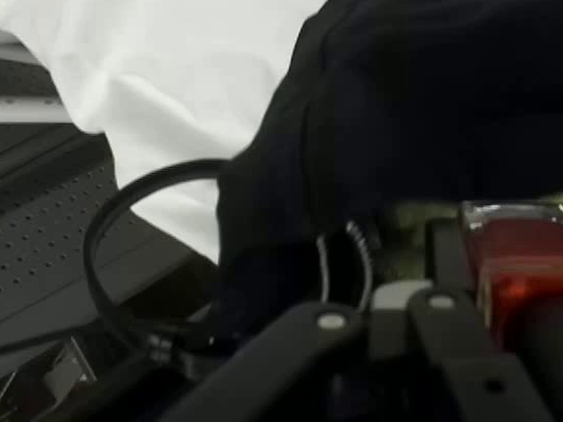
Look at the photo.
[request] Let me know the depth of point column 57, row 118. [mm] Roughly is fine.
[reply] 953 mm.
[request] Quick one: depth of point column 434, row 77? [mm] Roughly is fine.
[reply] 193 mm.
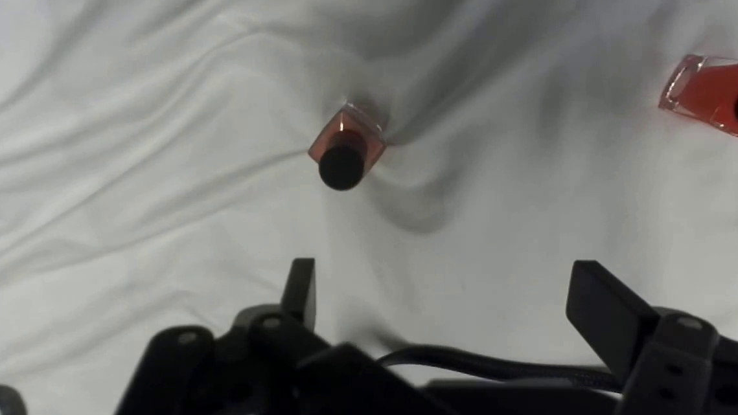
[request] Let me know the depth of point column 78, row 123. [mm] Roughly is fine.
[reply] 257 mm.
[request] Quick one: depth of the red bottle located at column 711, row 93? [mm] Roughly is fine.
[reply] 203 mm.
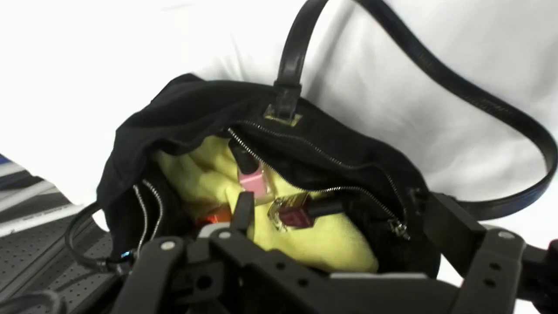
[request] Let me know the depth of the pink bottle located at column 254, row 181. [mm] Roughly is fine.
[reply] 308 mm.
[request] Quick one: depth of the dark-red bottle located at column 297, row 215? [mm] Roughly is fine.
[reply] 309 mm.
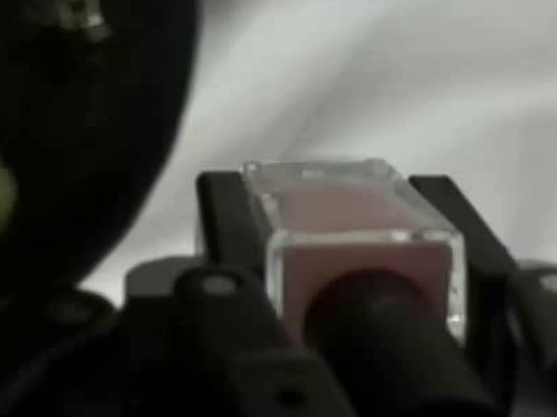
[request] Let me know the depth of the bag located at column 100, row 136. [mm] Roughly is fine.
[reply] 227 mm.
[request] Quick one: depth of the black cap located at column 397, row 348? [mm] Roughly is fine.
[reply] 125 mm.
